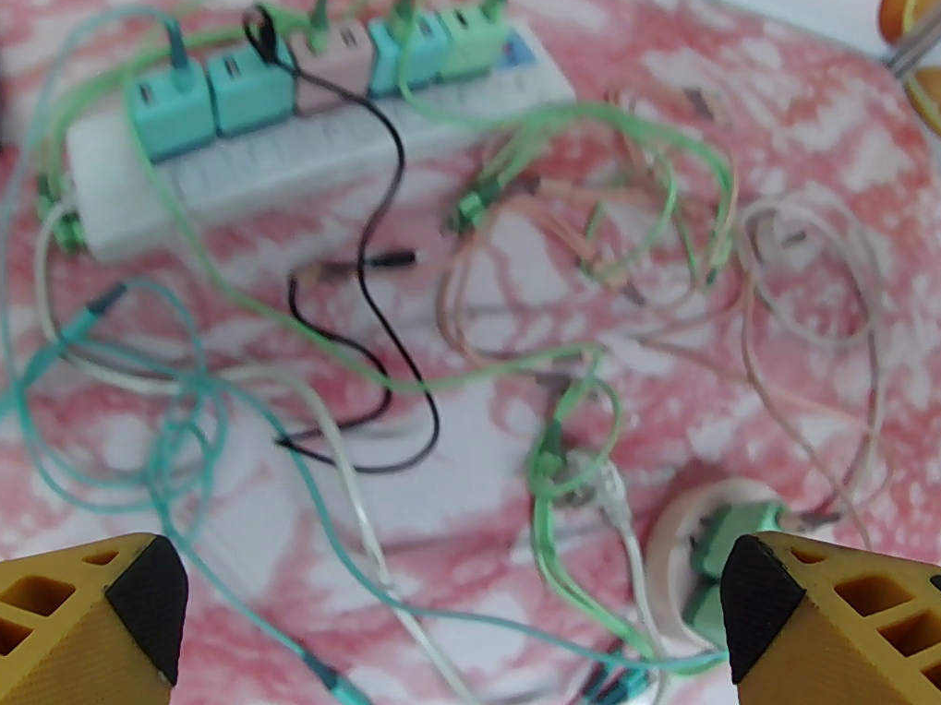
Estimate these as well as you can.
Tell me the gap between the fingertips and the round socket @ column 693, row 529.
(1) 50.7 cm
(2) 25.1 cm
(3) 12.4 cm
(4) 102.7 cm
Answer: 2
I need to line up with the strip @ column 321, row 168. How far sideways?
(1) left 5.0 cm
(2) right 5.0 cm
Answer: 1
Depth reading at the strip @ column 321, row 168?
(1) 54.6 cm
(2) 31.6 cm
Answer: 2
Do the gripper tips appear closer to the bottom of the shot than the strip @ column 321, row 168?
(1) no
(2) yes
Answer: 2
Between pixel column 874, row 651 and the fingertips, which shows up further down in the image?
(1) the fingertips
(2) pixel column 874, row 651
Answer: 2
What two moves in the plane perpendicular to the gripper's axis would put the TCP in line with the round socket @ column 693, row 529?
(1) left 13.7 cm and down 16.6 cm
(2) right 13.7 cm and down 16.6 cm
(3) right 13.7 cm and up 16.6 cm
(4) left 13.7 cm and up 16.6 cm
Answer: 2
